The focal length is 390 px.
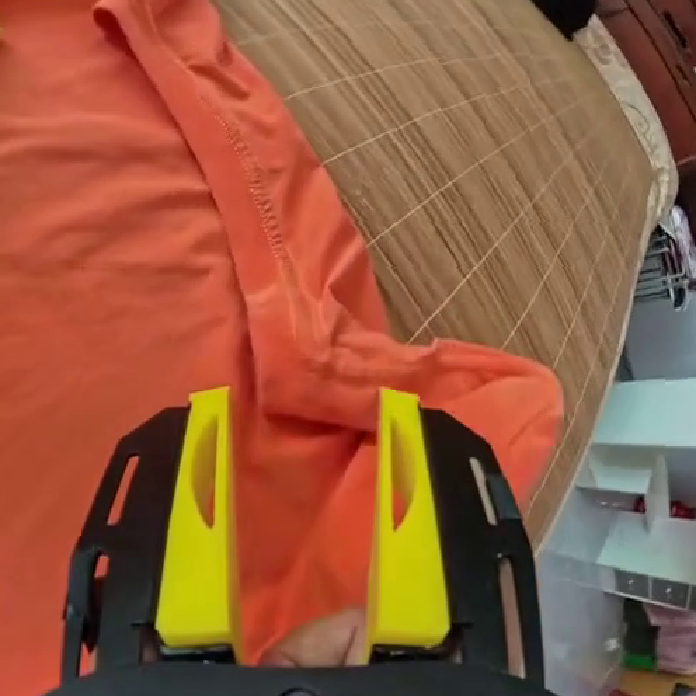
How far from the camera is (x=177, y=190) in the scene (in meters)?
0.212

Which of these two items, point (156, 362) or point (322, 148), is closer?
point (156, 362)

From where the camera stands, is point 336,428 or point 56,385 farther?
point 336,428

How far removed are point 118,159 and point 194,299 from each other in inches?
3.82

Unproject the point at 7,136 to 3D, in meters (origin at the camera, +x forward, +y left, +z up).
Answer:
(0.156, 0.185, 0.131)

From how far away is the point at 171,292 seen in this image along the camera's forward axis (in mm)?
201

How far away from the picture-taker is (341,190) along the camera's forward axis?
28.6cm

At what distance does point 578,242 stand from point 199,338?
56.1 cm

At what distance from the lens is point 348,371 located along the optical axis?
0.225 m

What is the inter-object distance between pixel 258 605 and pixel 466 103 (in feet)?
1.799

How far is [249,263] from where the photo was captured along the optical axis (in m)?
0.228

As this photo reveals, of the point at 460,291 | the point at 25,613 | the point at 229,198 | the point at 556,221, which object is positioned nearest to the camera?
the point at 25,613

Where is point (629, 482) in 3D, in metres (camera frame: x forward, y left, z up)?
(1.559, -1.379, -0.580)

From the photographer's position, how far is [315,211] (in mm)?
263

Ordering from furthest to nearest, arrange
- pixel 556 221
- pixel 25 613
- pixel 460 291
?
pixel 556 221
pixel 460 291
pixel 25 613

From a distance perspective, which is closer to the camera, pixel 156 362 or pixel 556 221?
pixel 156 362

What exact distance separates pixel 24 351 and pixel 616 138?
4.472 ft

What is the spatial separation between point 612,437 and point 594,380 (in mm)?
1387

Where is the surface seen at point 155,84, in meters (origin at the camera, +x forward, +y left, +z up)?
(0.211, 0.119, 0.178)

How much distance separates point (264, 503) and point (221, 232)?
161 mm

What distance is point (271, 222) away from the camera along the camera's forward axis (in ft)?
0.798

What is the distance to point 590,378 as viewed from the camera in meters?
0.474

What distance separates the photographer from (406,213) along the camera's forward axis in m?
0.322
